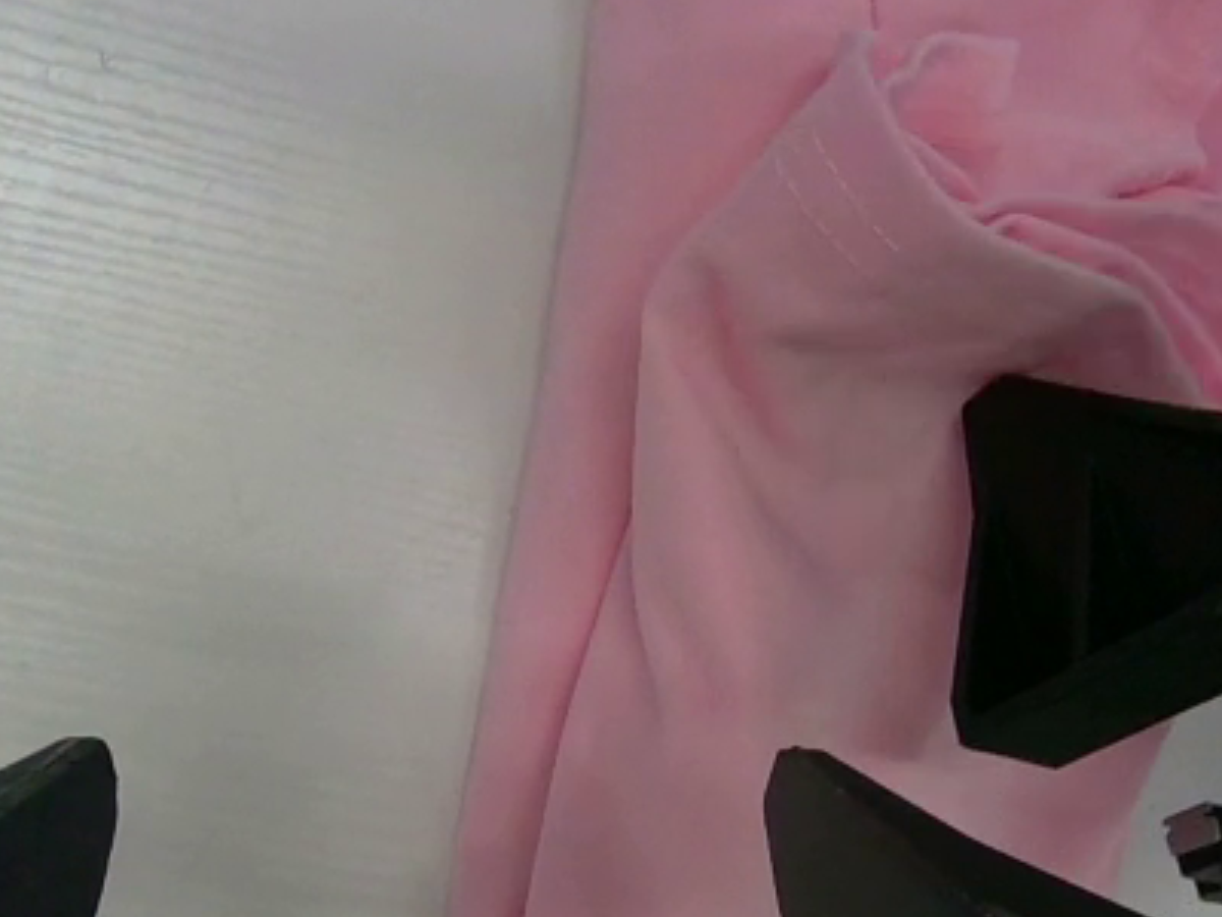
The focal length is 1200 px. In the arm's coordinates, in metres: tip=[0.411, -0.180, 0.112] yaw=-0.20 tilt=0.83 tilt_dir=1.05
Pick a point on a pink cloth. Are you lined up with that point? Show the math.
Pink cloth: at (954, 227)
Going straight down, the gripper lands at: (303, 676)
Offset right in the picture ≈ 0.101 m
Offset up in the picture ≈ 0.082 m
Picture right, in the arm's axes = (cos(yaw), sin(yaw)) = (cos(-0.20), sin(-0.20)) = (0.980, -0.199)
Picture up, in the arm's axes = (-sin(yaw), cos(yaw)) = (0.199, 0.980)
Move = offset right * picture right + offset up * picture up = 0.101 * (0.980, -0.199) + 0.082 * (0.199, 0.980) = (0.115, 0.060) m
Target = tip + move = (0.411, -0.180) + (0.115, 0.060) = (0.526, -0.120) m
Distance to move = sqrt(0.115^2 + 0.060^2) = 0.130 m
Lined up (within 0.02 m)? 0.130 >= 0.02, so no
